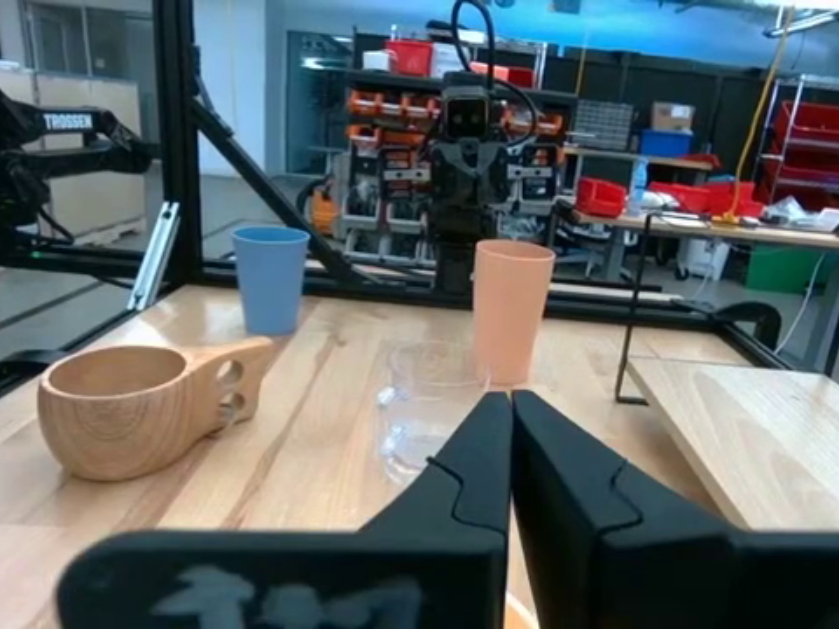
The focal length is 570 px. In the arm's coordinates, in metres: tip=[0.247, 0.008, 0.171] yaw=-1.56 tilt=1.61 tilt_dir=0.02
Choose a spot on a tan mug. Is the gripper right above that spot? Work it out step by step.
Tan mug: pixel (131, 399)
Where the gripper would land: below the picture
Gap right in the picture ≈ -0.194 m
Gap up in the picture ≈ 0.206 m
Picture right, in the arm's axes = (cos(yaw), sin(yaw)) = (cos(-1.56), sin(-1.56)) = (0.011, -1.000)
Picture up, in the arm's axes = (-sin(yaw), cos(yaw)) = (1.000, 0.011)
Move = gap right · picture right + gap up · picture up = -0.194 · (0.011, -1.000) + 0.206 · (1.000, 0.011) = (0.204, 0.196) m
New position = tip + move = (0.247, 0.008) + (0.204, 0.196) = (0.451, 0.204) m
Length of the move = √(0.204² + 0.196²) = 0.283 m
Lined up (within 0.02 m)? 0.283 ≥ 0.02, so no
